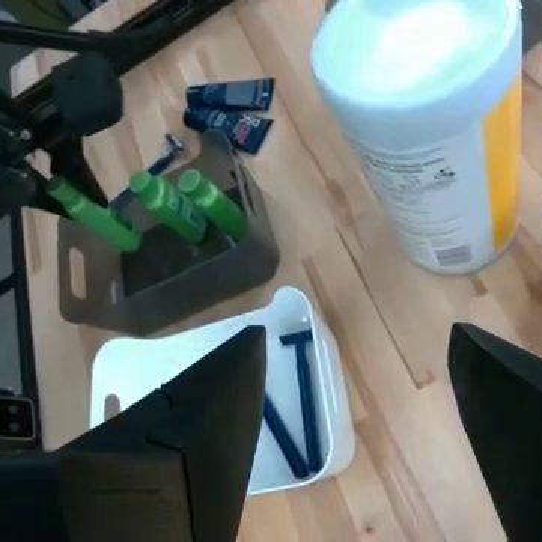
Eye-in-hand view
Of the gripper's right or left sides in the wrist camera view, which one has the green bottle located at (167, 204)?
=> left
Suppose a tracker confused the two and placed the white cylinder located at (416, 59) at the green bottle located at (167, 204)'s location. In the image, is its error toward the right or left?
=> left
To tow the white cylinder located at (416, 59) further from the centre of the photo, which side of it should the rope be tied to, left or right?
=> right
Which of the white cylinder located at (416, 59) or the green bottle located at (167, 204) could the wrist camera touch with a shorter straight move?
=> the white cylinder
